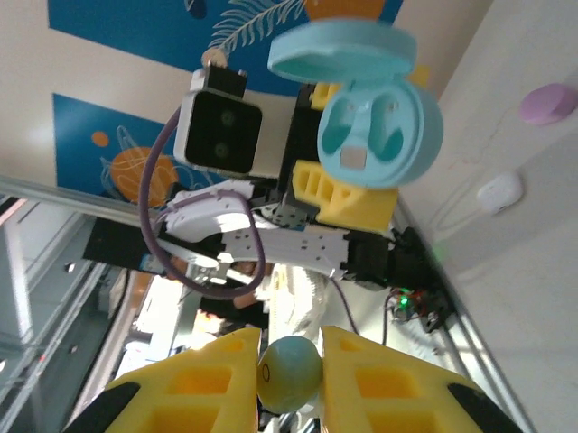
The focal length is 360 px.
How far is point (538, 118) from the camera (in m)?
0.41
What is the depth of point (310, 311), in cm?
93.9
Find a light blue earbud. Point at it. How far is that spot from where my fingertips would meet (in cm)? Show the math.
Where the fingertips would meet: at (292, 343), depth ~ 9.4 cm
Light blue earbud: at (289, 372), depth ~ 7.8 cm
Forward = object depth - fingertip depth = 7.8 - 9.4 = -1.6 cm
Right of the fingertips ~ -0.1 cm
Down from the fingertips ~ 0.1 cm
Distance = sqrt(forward**2 + right**2 + down**2) = sqrt((-1.6)**2 + (-0.1)**2 + 0.1**2) = 1.6 cm
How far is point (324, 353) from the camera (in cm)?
7.6
